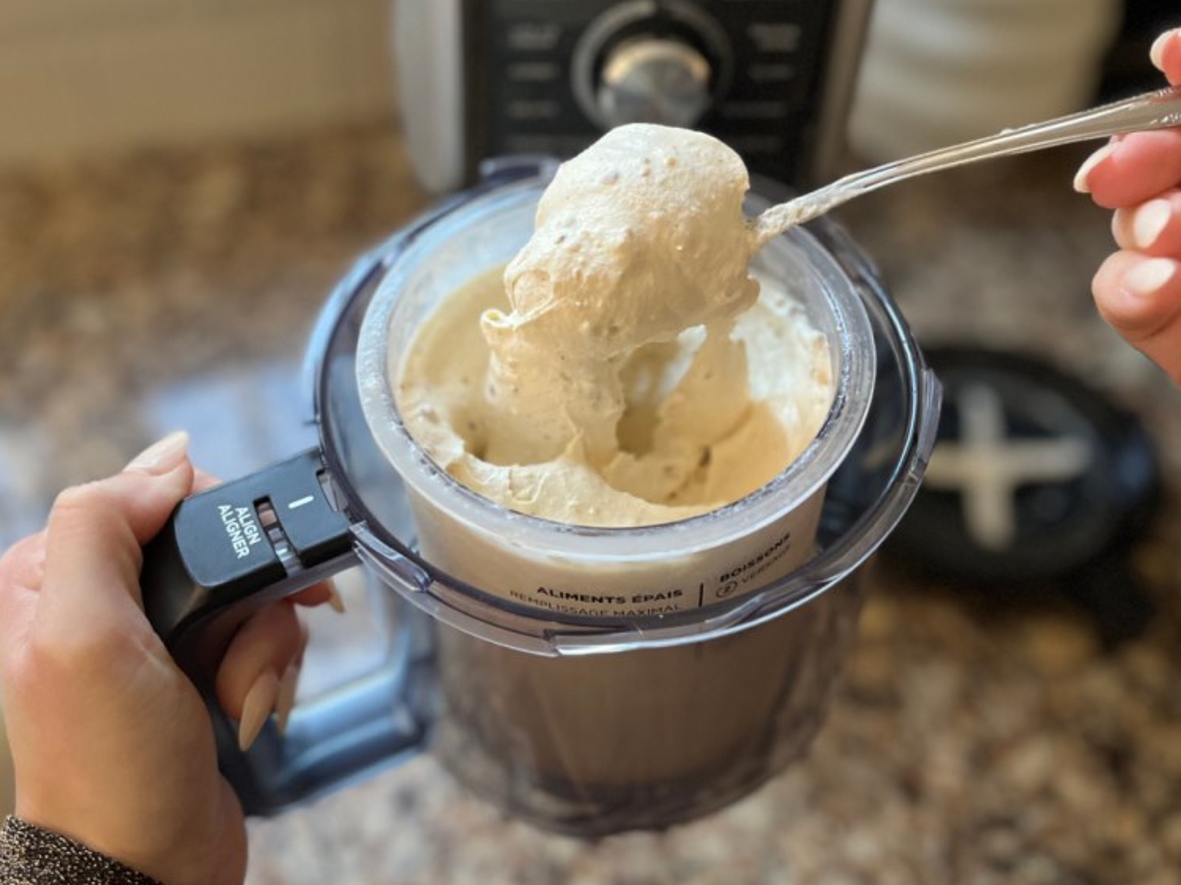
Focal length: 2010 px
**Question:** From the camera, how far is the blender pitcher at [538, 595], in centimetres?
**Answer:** It's about 42.5 cm away.

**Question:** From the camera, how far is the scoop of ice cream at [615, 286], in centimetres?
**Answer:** It's about 40.7 cm away.

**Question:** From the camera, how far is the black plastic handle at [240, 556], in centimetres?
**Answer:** It's about 41.4 cm away.

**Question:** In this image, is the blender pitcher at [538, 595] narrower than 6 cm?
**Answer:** No

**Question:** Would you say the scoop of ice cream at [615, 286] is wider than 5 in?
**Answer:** No

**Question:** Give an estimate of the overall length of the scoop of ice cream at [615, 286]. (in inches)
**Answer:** That's around 3.1 in.

